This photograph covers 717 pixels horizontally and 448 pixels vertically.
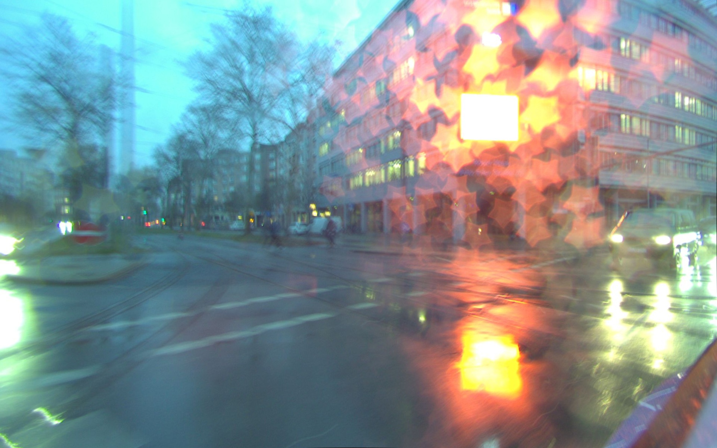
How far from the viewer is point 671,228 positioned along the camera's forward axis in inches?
469

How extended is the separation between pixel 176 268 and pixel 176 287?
4.08m

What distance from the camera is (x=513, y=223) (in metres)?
30.1

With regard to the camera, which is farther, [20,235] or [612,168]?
[612,168]

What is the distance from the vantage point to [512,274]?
33.9 feet

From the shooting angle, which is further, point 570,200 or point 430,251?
point 570,200

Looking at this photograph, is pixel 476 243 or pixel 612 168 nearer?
pixel 476 243

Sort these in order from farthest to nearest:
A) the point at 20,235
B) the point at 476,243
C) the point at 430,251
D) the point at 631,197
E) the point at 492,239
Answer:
the point at 631,197
the point at 492,239
the point at 476,243
the point at 430,251
the point at 20,235

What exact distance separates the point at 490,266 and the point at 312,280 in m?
6.04

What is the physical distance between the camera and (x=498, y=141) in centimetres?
2986

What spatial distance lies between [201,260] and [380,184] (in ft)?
96.4

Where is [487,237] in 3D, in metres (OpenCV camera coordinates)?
(11.25, 1.45, 31.22)

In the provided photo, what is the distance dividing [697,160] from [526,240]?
24.7 m

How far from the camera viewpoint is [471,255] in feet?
50.1

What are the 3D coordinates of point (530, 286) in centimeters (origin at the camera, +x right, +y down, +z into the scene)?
(403, 148, 847)

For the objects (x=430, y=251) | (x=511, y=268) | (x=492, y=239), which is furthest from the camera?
(x=492, y=239)

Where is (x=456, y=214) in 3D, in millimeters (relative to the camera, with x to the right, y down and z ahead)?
(8202, -368, 29678)

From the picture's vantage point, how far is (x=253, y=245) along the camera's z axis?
79.4ft

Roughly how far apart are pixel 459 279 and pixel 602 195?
31.2 metres

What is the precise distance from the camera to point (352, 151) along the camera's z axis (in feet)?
162

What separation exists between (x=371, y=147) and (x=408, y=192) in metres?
12.3

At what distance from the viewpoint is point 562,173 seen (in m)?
31.4

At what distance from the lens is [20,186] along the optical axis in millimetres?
8623
